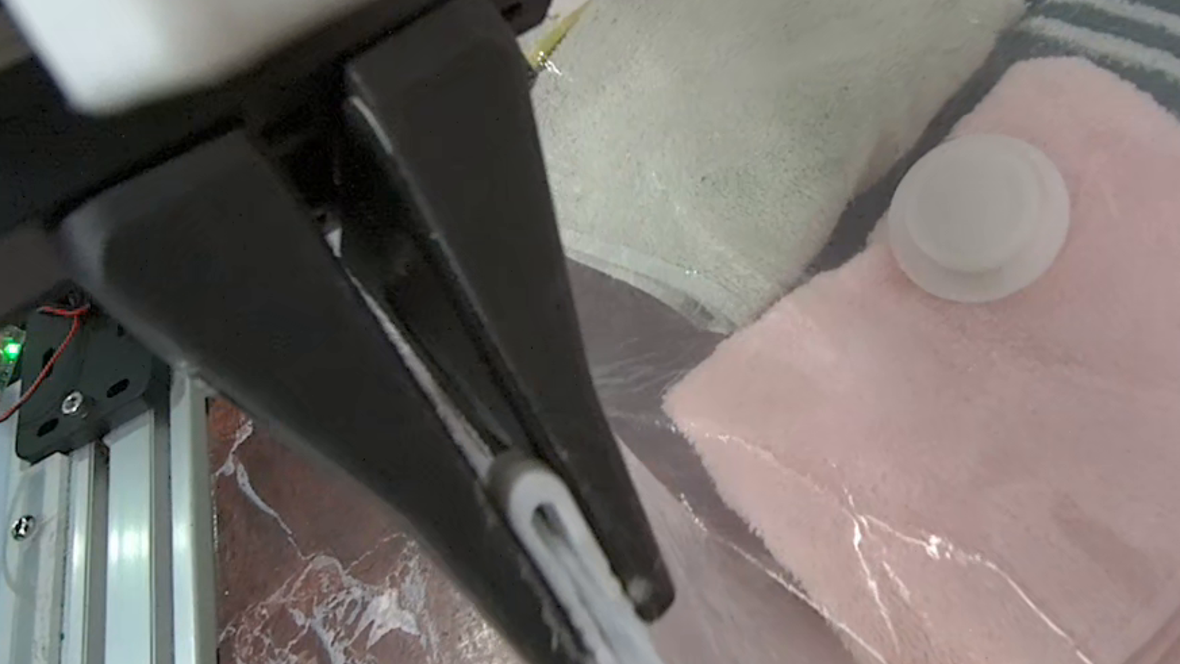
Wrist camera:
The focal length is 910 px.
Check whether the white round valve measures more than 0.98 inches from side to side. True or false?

true

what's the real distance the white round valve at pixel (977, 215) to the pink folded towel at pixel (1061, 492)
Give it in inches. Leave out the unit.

3.2

